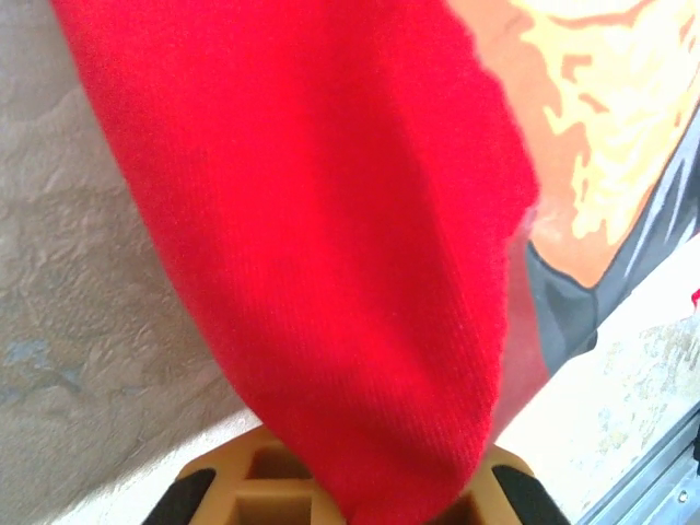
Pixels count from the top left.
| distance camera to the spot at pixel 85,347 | 0.080 meters. |
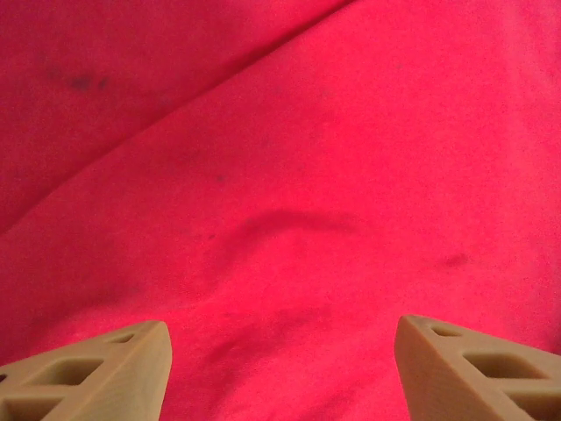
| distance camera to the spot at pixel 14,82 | 0.101 meters. |
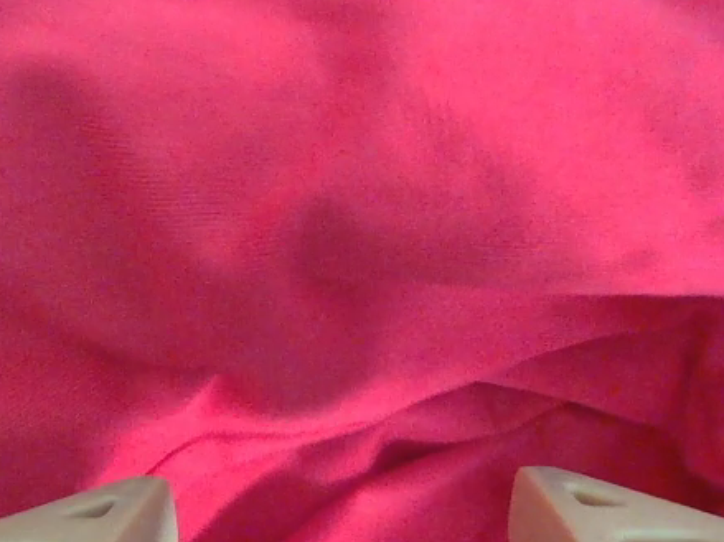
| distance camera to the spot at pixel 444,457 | 0.146 meters. |
